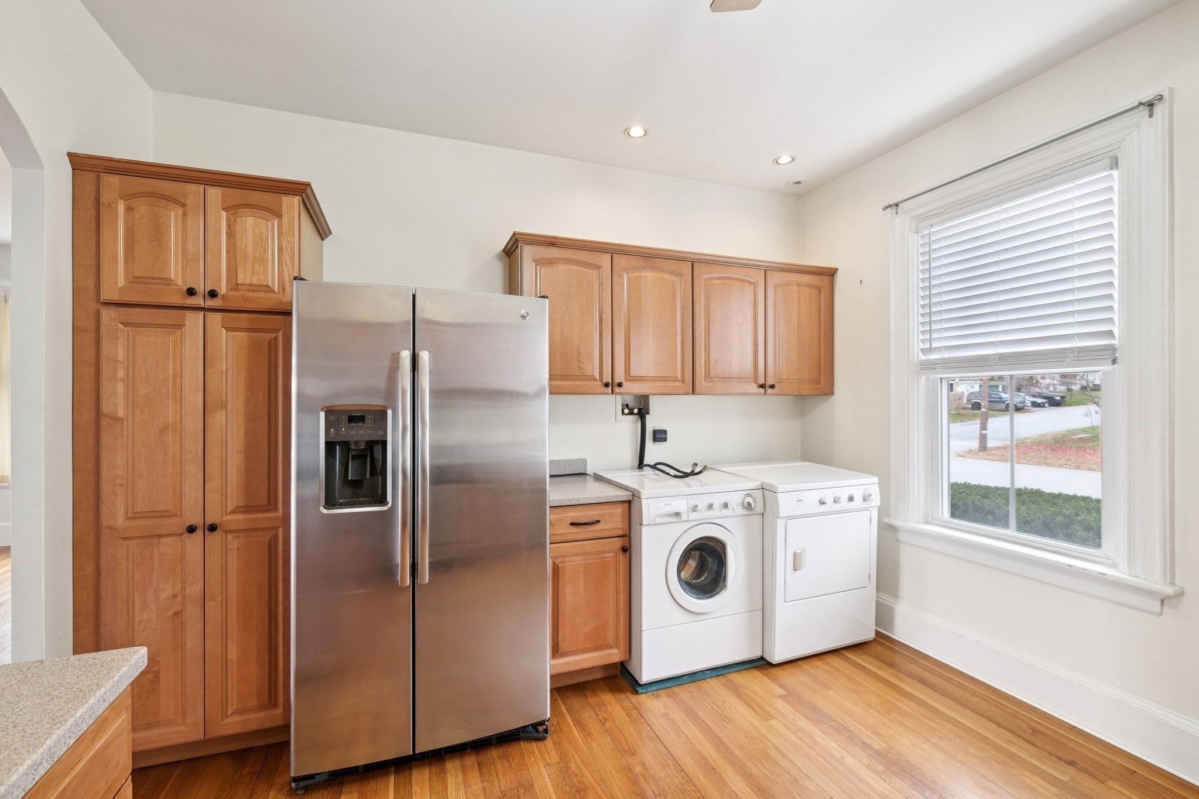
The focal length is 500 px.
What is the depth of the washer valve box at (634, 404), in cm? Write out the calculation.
Edges: (615, 407), (650, 407)
Actual span ~ 21.8 cm
Span in pixels = 650 - 615 = 35 px
Depth = focal length * actual span / span in pixels = 500 * 21.8 / 35 = 311.4 cm
